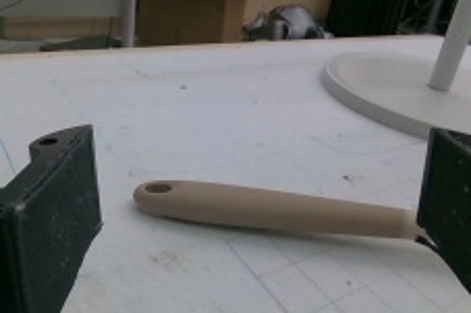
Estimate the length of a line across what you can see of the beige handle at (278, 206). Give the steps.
True size ≈ 1.6 cm
Edges: (276, 228), (280, 193)
Apparent size = √((280 − 276)² + (228 − 193)²) = 35 px
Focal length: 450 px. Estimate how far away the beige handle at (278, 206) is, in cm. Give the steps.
Distance = focal length × true size / apparent size = 450 × 1.6 / 35 = 20.6 cm
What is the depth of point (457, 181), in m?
0.091
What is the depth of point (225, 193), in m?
0.210
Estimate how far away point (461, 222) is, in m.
0.089
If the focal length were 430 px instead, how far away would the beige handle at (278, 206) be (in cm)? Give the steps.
Distance = focal length × true size / apparent size = 430 × 1.6 / 35 = 19.7 cm
